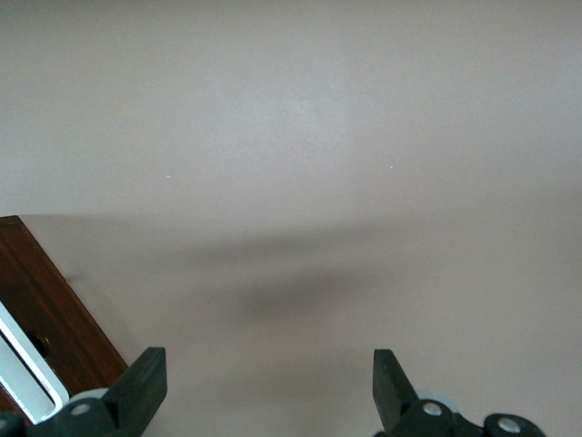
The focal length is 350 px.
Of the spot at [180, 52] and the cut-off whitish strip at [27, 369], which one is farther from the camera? the spot at [180, 52]
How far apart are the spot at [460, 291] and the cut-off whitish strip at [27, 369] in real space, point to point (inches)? ~24.0 in
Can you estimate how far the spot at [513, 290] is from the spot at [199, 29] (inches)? ~25.3 in
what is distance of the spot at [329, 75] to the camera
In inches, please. ~20.5 in
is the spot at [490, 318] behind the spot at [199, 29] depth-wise yes
